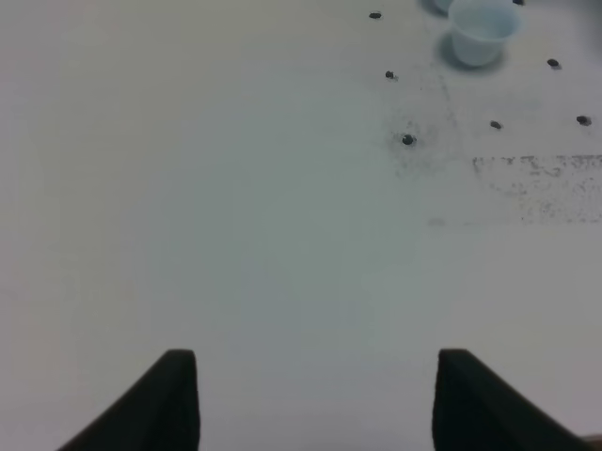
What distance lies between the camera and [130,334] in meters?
0.293

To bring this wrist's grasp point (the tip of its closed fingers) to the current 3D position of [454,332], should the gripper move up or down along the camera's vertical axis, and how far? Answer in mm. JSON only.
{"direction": "down", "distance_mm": 24}

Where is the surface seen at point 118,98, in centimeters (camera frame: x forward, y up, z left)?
(39.5, 9.0, 12.9)

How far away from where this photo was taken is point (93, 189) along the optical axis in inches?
13.69

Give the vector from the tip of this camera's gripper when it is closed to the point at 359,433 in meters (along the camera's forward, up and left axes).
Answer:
(0.144, -0.065, -0.022)

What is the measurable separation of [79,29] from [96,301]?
0.789 ft

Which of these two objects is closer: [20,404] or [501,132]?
[20,404]

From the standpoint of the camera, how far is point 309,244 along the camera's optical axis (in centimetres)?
32.9

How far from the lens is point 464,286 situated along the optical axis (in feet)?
1.039

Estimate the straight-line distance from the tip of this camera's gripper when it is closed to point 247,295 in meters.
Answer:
0.188

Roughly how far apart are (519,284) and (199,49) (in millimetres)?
281

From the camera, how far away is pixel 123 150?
367 mm

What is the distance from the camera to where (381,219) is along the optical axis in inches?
13.46

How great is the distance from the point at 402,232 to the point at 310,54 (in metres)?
0.172

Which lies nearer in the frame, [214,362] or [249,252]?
[214,362]

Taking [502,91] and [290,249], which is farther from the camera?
[502,91]

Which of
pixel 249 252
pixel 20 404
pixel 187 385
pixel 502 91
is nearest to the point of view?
pixel 187 385

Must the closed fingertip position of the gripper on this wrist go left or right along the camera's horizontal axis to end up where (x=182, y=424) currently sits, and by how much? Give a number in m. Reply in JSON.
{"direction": "left", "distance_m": 0.025}

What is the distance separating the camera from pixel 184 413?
0.334 ft

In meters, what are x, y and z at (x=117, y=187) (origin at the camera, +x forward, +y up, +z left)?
(0.349, 0.025, 0.115)

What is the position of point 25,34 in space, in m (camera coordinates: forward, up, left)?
(0.432, 0.146, 0.211)

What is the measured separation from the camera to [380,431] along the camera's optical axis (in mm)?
269

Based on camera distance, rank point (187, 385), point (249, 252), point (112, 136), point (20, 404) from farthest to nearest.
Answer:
point (112, 136) > point (249, 252) > point (20, 404) > point (187, 385)

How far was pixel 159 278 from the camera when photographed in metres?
0.313

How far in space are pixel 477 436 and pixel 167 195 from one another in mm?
284

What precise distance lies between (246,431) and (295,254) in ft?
0.332

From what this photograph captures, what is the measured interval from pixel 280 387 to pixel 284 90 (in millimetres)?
216
